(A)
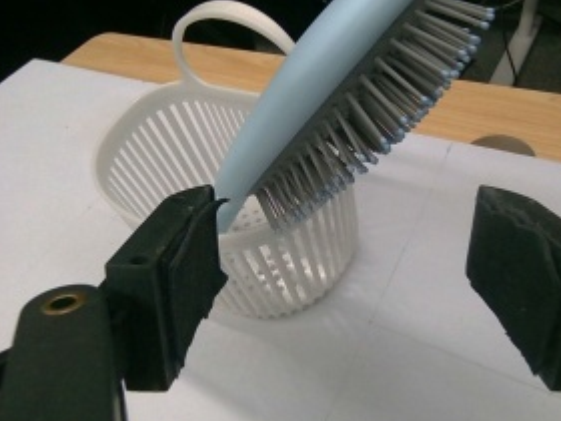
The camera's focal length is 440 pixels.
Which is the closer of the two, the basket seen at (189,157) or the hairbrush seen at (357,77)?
the hairbrush
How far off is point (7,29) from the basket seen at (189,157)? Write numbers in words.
one hundred sixteen centimetres
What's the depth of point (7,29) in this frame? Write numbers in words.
one hundred fifteen centimetres
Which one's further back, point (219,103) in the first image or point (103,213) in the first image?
point (103,213) in the first image
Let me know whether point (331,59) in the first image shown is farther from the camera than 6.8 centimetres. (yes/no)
yes
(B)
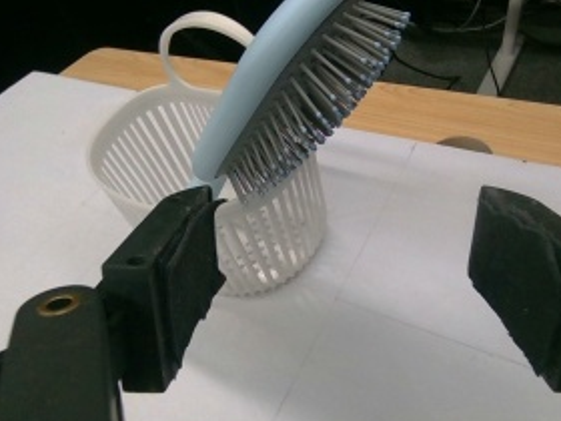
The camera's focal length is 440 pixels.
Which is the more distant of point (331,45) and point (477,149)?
point (477,149)
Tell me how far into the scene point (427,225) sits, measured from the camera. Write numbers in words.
twenty-nine centimetres
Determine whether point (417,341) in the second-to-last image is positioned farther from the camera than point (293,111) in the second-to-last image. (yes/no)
yes
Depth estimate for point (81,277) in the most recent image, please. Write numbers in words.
thirty-three centimetres
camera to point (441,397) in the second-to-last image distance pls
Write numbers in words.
twenty-one centimetres
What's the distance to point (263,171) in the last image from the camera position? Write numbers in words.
nineteen centimetres
